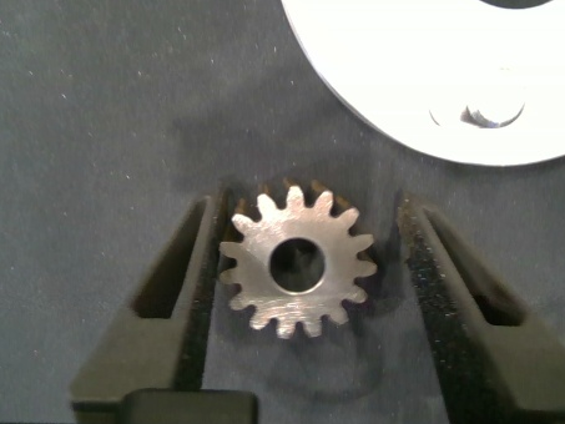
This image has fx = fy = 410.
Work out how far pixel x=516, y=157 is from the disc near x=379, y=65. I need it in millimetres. 52 mm
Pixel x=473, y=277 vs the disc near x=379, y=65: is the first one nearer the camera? yes
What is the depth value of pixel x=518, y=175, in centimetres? 13.2 cm
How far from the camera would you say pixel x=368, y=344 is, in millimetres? 140 mm
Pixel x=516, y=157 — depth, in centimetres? 12.6 cm
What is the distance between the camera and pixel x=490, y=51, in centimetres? 11.8 cm
